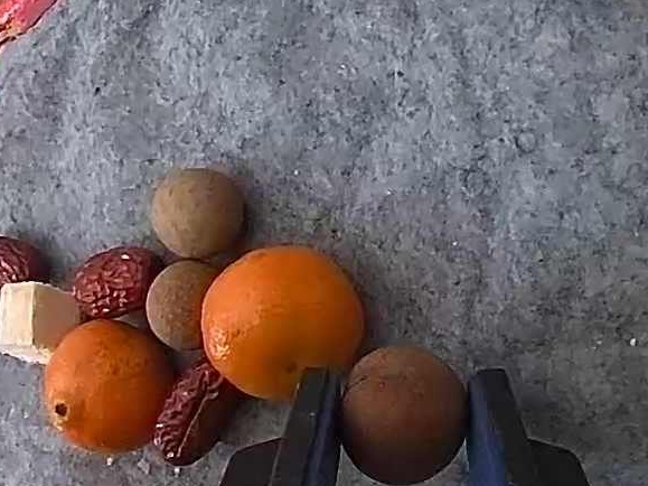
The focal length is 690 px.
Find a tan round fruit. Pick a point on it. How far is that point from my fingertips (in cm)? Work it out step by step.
Where the fingertips would meet: pixel (403, 403), depth ≈ 12.9 cm
Tan round fruit: pixel (401, 400), depth ≈ 11.0 cm
Ahead = object depth − fingertip depth = 11.0 − 12.9 = -1.9 cm
Right of the fingertips ≈ -0.1 cm
Down from the fingertips ≈ -0.6 cm
Straight-line distance = √(ahead² + right² + down²) = √((-1.9)² + (-0.1)² + (-0.6)²) = 2.0 cm
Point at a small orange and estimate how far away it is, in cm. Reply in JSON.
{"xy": [282, 309], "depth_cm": 13.5}
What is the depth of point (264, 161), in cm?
16.2
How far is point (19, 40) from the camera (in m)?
0.202
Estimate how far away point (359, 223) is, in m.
0.151
